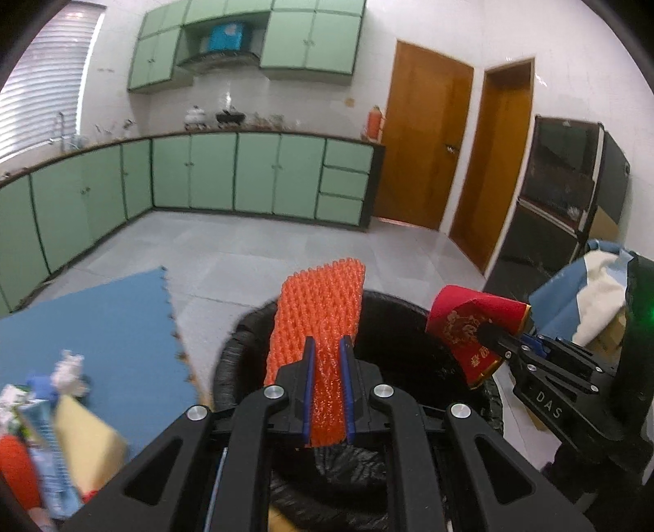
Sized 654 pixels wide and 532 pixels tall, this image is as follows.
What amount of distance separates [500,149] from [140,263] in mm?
2986

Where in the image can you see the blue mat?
(94, 323)

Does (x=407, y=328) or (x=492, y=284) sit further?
(x=492, y=284)

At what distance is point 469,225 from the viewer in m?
2.271

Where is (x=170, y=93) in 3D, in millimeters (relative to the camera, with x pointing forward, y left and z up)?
(1847, 1707, 1914)

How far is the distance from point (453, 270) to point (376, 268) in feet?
2.199

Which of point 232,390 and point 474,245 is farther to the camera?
point 474,245

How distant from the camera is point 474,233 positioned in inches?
84.75

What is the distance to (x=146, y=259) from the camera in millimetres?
1285

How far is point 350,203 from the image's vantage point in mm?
1971

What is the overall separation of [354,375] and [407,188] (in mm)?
2569

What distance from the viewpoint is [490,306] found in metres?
0.156

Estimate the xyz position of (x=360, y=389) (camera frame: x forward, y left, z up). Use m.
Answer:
(0.078, -0.012, -0.042)

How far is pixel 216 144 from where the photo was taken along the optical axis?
174.8cm

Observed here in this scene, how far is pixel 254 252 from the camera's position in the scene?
5.062ft

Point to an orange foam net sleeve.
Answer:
(321, 311)

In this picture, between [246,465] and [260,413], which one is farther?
[260,413]

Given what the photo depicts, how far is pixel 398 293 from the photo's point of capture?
1.358 meters

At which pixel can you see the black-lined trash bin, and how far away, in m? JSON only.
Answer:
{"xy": [245, 352], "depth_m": 0.260}

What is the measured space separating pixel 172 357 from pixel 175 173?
222.3cm
